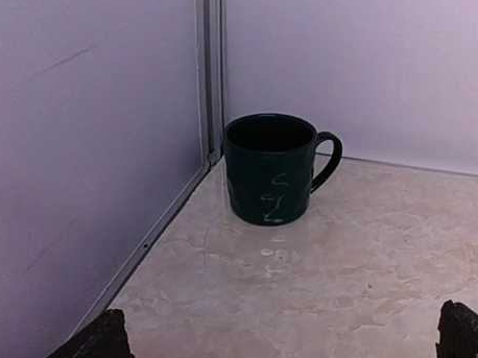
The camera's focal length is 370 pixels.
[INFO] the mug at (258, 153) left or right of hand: left
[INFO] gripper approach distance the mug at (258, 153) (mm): 216
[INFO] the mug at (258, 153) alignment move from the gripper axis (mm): left by 17, down by 53
